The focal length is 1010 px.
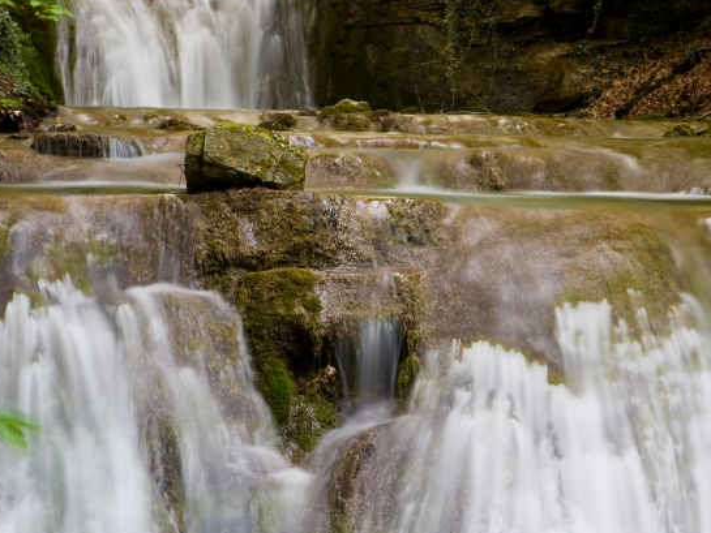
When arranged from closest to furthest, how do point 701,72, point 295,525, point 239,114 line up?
point 295,525 < point 239,114 < point 701,72

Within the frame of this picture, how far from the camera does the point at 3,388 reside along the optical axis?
5.57 m

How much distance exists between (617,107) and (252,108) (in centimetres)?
505

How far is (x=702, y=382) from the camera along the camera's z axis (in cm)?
564

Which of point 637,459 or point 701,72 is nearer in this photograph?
point 637,459

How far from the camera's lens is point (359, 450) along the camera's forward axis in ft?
17.8

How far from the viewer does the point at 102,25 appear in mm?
13419

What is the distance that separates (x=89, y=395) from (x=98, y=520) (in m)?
0.69

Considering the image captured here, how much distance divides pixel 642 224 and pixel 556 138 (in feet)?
11.9

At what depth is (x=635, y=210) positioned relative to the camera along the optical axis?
680 centimetres

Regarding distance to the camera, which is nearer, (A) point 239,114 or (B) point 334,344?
(B) point 334,344

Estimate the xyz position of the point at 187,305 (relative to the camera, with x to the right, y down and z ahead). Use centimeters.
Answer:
(-96, 23, 590)

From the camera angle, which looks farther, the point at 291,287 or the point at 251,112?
the point at 251,112

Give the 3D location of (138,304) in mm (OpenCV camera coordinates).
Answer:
(-1226, 217, 5894)

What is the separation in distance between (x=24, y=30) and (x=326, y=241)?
730 centimetres

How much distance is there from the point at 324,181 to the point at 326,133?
5.21 ft

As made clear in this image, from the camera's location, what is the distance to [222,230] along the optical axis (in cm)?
625

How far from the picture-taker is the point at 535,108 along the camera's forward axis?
14.4 m

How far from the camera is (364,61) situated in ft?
47.7

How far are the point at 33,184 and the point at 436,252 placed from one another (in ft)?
10.7

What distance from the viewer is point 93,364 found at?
570cm

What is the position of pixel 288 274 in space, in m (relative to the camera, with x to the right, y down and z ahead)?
(-0.38, 0.05, 5.87)

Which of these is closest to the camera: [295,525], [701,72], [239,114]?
[295,525]
